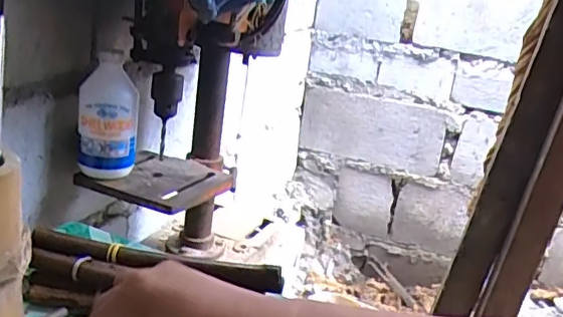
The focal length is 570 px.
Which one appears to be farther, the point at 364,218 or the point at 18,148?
the point at 364,218

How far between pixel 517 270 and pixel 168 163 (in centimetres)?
49.9

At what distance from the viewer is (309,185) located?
5.624 ft

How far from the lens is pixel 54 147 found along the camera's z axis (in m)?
0.76

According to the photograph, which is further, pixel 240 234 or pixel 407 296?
pixel 407 296

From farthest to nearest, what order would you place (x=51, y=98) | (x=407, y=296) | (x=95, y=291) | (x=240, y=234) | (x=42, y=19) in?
(x=407, y=296)
(x=240, y=234)
(x=51, y=98)
(x=42, y=19)
(x=95, y=291)

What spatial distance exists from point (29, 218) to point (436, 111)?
45.91 inches

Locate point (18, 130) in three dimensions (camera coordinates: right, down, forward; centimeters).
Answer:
(-31.8, -3.3, 68.9)

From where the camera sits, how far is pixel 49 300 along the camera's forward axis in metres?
0.49

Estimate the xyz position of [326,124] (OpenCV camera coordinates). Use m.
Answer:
(0.134, -0.101, 1.703)

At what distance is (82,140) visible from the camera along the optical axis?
29.61 inches

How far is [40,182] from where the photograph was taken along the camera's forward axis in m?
0.75

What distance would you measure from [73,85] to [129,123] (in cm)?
8.8

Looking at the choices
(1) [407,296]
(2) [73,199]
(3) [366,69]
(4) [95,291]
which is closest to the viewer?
(4) [95,291]

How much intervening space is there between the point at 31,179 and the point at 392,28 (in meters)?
1.23

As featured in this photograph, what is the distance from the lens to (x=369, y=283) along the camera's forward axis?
150.2 cm

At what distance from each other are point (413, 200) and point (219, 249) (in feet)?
2.66

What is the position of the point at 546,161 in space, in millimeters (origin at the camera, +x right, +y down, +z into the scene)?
(280, 3, 601)

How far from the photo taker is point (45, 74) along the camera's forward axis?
704mm

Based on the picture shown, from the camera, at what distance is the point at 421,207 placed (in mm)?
1616

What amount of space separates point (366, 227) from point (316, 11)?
649mm

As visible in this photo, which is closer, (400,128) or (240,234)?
(240,234)

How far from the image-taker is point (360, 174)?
165.6 centimetres
